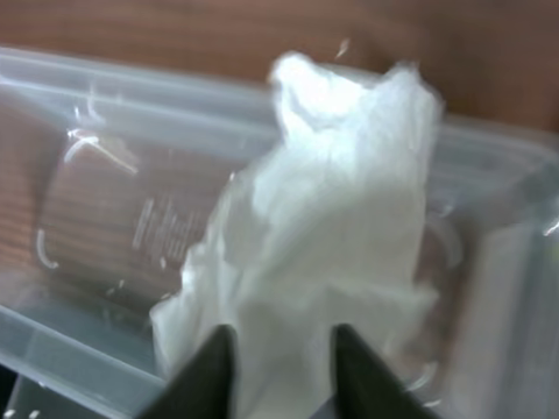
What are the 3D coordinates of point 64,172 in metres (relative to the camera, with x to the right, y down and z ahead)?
(-0.158, -0.027, 0.278)

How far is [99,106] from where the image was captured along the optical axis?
26.3 centimetres

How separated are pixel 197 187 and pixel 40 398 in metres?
0.179

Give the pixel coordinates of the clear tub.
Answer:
(25, 151)

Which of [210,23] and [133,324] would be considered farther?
[210,23]

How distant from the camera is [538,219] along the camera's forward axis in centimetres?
19.2

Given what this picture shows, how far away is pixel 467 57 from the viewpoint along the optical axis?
21.9cm

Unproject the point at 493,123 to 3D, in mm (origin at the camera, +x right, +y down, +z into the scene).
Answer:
(120, -48, 210)

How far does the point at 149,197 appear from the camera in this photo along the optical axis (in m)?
0.257

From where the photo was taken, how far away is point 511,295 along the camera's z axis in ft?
0.626

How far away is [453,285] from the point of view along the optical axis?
0.200m

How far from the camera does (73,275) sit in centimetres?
26.3

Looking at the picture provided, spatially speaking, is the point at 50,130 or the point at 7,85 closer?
the point at 7,85

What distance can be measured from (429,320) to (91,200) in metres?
0.233

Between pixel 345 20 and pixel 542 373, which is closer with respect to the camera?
pixel 542 373

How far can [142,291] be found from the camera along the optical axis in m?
0.246

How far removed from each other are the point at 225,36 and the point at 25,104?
141 millimetres
